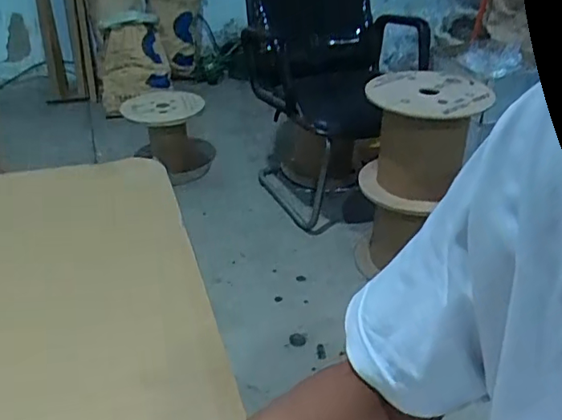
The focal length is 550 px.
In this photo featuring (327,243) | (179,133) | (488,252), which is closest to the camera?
(488,252)

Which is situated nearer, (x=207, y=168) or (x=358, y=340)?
(x=358, y=340)

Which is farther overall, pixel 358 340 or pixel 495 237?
pixel 358 340

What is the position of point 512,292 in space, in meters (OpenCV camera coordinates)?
(0.128, 0.046, 0.303)

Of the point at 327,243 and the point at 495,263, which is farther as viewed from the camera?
the point at 327,243

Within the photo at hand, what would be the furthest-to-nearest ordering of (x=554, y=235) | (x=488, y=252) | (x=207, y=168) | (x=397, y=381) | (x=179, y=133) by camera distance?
(x=207, y=168) → (x=179, y=133) → (x=397, y=381) → (x=488, y=252) → (x=554, y=235)

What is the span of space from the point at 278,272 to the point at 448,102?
2.648 feet

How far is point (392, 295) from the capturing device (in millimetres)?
397

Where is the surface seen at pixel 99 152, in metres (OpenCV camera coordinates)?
(-0.872, -0.275, 2.626)

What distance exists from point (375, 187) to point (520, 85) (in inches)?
21.41

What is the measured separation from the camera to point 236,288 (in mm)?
1781

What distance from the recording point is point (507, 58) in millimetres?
1735

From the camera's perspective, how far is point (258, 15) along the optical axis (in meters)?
1.96

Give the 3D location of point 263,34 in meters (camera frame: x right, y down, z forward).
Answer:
(-0.062, -0.635, 1.973)

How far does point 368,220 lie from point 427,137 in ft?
1.83

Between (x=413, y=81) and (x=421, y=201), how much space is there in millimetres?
364

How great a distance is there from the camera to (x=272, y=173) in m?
2.33

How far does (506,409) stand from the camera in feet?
1.05

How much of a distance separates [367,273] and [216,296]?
1.716 ft

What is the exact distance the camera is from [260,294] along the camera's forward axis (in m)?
1.79

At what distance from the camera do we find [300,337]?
159.9cm

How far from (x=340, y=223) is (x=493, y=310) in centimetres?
179.1

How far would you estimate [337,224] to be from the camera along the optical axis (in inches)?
82.43
